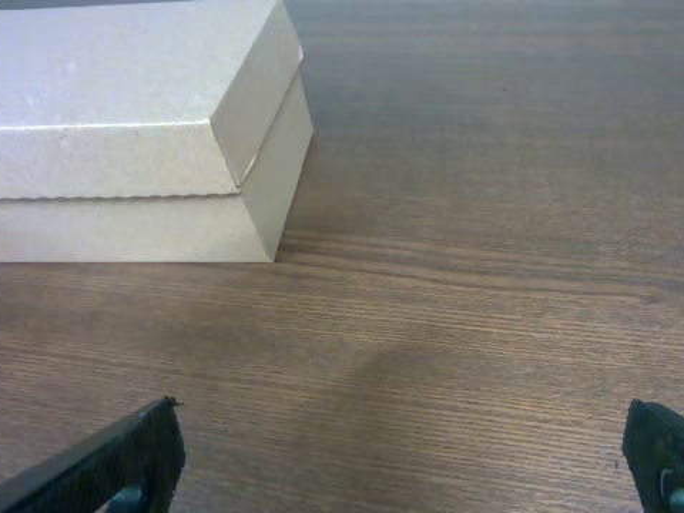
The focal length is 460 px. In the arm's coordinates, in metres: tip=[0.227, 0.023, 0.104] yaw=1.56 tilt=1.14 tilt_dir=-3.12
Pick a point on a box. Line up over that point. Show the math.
Box: at (134, 128)
Where the gripper would land: below the picture
Gap right in the picture: about -0.125 m
Gap up in the picture: about 0.140 m
Picture right, in the arm's axes = (cos(yaw), sin(yaw)) = (cos(1.56), sin(1.56)) = (0.011, 1.000)
Picture up, in the arm's axes = (-sin(yaw), cos(yaw)) = (-1.000, 0.011)
Move = gap right * picture right + gap up * picture up = -0.125 * (0.011, 1.000) + 0.140 * (-1.000, 0.011) = (-0.141, -0.123) m
Target = tip + move = (0.227, 0.023) + (-0.141, -0.123) = (0.086, -0.100) m
Length of the move = sqrt((-0.141)^2 + (-0.123)^2) = 0.187 m
Lined up already (within 0.02 m)? 0.187 >= 0.02, so no
